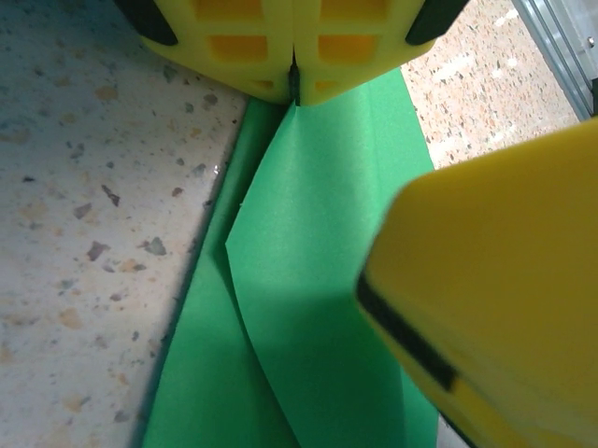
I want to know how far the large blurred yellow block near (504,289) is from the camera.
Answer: Its depth is about 3.1 centimeters.
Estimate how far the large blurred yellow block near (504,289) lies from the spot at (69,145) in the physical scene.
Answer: Roughly 6.7 centimeters.
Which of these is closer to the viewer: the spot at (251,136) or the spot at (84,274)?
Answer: The spot at (84,274) is nearer the lens.
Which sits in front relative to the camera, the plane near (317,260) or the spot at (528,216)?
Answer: The spot at (528,216), it seems.
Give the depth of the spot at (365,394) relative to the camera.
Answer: It's roughly 8.9 centimeters from the lens.
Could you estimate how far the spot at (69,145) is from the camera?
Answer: Around 6.2 centimeters.
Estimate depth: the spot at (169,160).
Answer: 7.3 centimeters.
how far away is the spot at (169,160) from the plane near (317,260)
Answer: The distance is about 4.0 centimeters.
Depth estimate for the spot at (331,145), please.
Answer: Its depth is about 9.5 centimeters.
